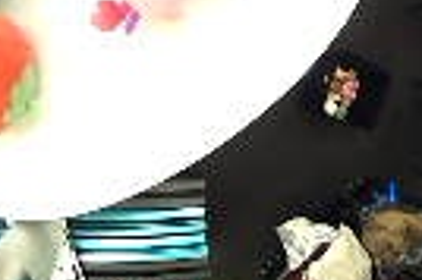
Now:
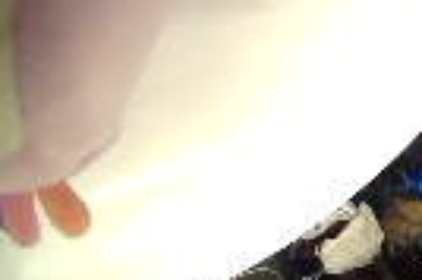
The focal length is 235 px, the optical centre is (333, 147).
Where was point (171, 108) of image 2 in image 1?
[194, 33]
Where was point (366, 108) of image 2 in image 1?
[276, 43]
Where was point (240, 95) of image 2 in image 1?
[221, 31]
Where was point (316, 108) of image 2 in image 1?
[251, 40]
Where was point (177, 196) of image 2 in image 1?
[188, 75]
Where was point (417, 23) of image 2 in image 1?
[293, 7]
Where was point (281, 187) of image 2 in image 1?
[237, 79]
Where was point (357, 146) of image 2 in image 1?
[275, 62]
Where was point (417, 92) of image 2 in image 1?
[302, 38]
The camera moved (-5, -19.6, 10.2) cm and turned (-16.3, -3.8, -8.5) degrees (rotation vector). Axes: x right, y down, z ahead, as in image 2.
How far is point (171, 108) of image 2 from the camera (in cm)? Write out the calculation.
Same point in image 1: (194, 33)
Lens distortion: too large to triangulate
Depth ~ 8.9 cm
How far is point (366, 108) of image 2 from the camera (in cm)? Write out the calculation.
Same point in image 1: (276, 43)
Lens distortion: too large to triangulate
Depth ~ 13.7 cm
